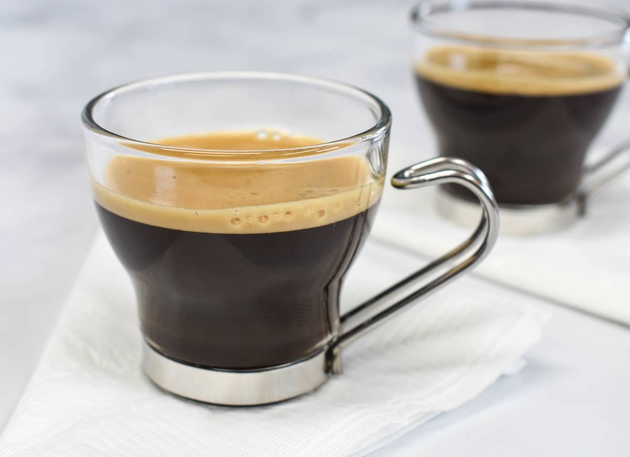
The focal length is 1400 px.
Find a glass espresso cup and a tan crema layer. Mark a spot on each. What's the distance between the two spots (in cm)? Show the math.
Glass espresso cup: pixel (252, 223), depth ≈ 28.6 cm
Tan crema layer: pixel (238, 188), depth ≈ 28.6 cm
Difference in the image plane ≈ 0.8 cm
Depth difference = 28.6 − 28.6 = 0.0 cm
Straight-line distance = √(difference in the image plane² + depth difference²) = √(0.8² + 0.0²) = 0.8 cm
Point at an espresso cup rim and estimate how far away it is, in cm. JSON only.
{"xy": [242, 75], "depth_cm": 33.6}
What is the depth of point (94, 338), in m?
0.33
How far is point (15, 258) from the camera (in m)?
0.39
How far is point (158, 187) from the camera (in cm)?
28.7
